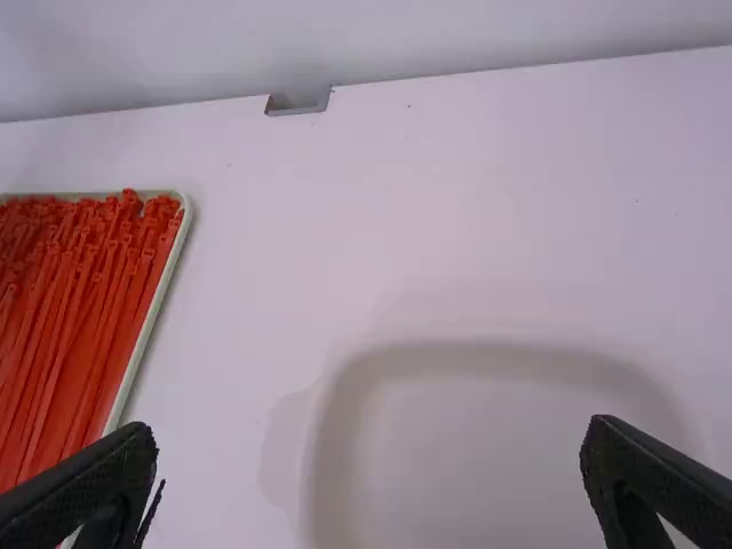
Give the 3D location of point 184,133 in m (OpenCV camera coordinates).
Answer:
(-0.184, -0.148, 0.450)

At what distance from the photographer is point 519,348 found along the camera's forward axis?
27.4cm

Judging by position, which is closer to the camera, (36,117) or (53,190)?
(53,190)

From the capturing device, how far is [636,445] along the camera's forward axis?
77mm

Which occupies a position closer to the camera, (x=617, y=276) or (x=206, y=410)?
(x=617, y=276)

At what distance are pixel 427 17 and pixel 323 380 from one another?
0.304m

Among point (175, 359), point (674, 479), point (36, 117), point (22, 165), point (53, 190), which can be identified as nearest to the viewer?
point (674, 479)

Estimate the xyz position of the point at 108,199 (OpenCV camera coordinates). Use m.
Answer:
(-0.240, -0.074, 0.412)

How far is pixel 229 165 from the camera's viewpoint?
1.353ft

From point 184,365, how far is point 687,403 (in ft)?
1.048

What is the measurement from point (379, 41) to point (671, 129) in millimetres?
245

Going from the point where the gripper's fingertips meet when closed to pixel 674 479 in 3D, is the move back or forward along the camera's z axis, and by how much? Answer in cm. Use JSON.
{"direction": "back", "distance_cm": 2.7}

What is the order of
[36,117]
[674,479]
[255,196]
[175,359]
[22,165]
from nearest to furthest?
[674,479] → [175,359] → [255,196] → [22,165] → [36,117]

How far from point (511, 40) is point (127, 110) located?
16.71 inches

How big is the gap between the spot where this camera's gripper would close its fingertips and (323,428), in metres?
0.187

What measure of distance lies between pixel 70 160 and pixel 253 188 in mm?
240

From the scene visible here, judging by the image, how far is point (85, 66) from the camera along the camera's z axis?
47.4 cm

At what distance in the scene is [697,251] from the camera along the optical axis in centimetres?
27.3

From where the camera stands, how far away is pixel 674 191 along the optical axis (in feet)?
0.964

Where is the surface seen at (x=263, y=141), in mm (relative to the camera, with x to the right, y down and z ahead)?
(-96, -128, 414)

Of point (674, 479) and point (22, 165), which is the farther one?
point (22, 165)

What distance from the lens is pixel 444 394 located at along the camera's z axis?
10.69 inches

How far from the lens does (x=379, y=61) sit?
0.414 meters

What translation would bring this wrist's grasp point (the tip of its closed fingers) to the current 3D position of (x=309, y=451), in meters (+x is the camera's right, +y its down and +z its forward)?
(-0.033, 0.060, 0.153)

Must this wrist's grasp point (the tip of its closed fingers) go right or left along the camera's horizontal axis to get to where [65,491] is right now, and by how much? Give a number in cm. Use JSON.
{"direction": "left", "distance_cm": 4.7}

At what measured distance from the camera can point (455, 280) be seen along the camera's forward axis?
0.305 metres

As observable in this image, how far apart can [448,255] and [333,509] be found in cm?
17.7
